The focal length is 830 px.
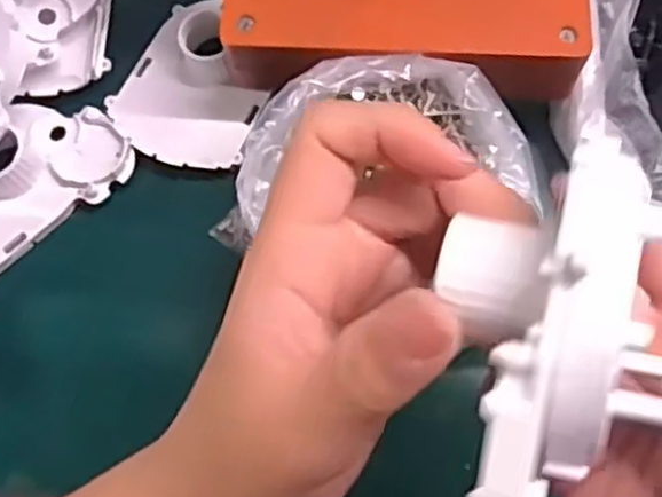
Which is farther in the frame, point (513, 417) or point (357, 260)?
point (357, 260)

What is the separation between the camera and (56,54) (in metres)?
0.377

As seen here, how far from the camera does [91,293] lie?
1.239 feet

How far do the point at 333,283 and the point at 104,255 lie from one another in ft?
0.668

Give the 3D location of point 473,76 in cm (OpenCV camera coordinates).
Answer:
(5.5, -6.6, 31.0)

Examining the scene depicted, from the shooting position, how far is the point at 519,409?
14.1 centimetres

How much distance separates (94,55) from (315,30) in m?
0.116

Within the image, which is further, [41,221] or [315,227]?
[41,221]

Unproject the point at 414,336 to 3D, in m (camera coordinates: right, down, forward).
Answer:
(0.016, 0.016, 0.163)

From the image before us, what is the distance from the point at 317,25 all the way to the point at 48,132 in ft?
0.462

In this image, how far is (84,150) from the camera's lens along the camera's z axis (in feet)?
1.257

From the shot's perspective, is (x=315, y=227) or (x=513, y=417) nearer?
(x=513, y=417)

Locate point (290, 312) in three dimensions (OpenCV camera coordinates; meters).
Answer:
(-0.009, 0.014, 0.196)

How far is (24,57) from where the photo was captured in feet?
1.145

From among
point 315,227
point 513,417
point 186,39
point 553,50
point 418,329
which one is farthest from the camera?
point 186,39

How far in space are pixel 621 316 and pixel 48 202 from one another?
0.955ft

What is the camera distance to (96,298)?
378mm

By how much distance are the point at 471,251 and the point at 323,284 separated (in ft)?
0.130

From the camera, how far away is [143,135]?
1.260 ft

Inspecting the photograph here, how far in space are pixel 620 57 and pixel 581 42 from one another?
0.041 meters

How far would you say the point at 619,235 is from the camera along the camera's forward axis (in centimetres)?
15.9

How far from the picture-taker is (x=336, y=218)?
0.202 metres

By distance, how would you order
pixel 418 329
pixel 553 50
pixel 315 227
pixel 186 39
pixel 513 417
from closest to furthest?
pixel 513 417, pixel 418 329, pixel 315 227, pixel 553 50, pixel 186 39
